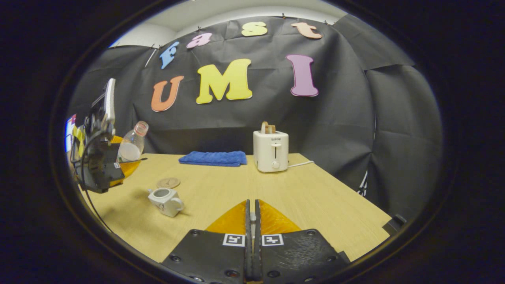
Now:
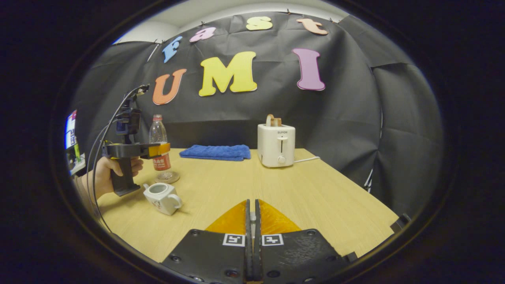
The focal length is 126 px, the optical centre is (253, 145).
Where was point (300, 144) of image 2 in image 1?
[294, 149]
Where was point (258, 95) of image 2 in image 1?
[253, 102]
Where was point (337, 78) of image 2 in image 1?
[330, 82]
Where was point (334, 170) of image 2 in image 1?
[327, 174]
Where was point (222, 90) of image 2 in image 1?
[219, 97]
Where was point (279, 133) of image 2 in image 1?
[273, 140]
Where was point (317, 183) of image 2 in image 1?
[309, 187]
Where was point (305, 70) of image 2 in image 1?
[298, 77]
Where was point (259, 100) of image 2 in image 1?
[254, 107]
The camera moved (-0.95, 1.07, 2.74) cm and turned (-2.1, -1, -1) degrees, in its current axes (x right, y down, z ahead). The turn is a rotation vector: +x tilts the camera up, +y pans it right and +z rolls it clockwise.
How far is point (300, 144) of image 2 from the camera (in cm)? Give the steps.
In image 1: (294, 149)
Lens distortion: small
With the camera's turn undone = (294, 149) rotated by (2.1, 1, 1) degrees = (296, 145)
Parallax in x = 296 − 300 = -4 px, too small to triangulate
Estimated depth ≈ 68.8 cm
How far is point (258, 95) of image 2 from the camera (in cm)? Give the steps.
In image 1: (253, 102)
Lens distortion: too large to triangulate
Estimated depth ≈ 62.3 cm
